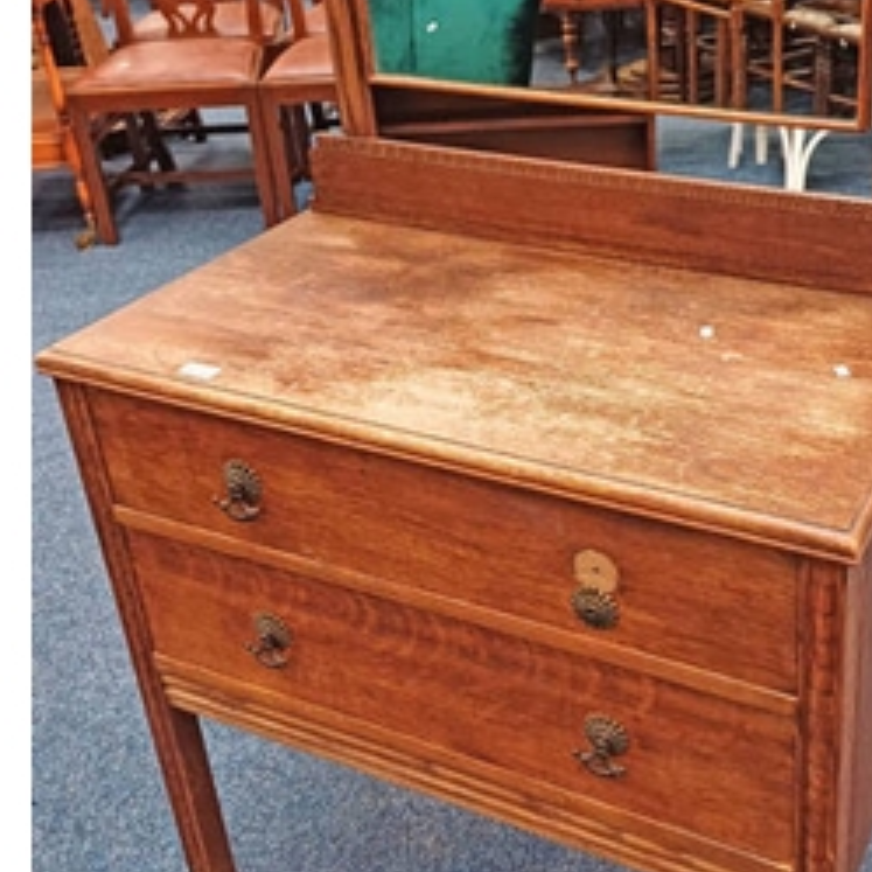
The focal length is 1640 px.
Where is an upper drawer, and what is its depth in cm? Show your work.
Location: (464, 541)
Endpoints: (99, 436), (793, 632)
Size in the image = √((793 − 99)² + (632 − 436)²) = 721 px
Real size ≈ 74.4 cm
Distance from the camera = focal length × real size ÷ size in the image = 1640 × 74.4 ÷ 721 = 169.2 cm
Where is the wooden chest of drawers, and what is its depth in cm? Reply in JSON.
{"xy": [555, 520], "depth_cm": 163.1}
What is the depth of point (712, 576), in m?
1.57
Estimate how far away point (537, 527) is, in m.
1.65
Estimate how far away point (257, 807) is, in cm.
246.0
